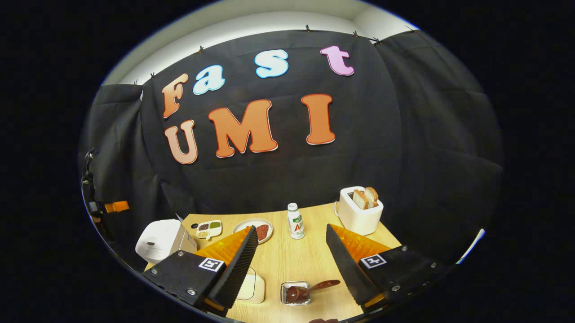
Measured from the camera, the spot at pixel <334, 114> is 72 centimetres away.
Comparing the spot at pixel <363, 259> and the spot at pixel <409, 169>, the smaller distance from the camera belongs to the spot at pixel <363, 259>.
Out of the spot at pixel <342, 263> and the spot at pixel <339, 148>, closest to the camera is the spot at pixel <342, 263>.
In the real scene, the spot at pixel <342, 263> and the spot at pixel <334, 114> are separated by 78 centimetres, point to point.
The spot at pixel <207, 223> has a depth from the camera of 71 centimetres.
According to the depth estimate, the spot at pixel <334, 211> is 70 centimetres from the camera.
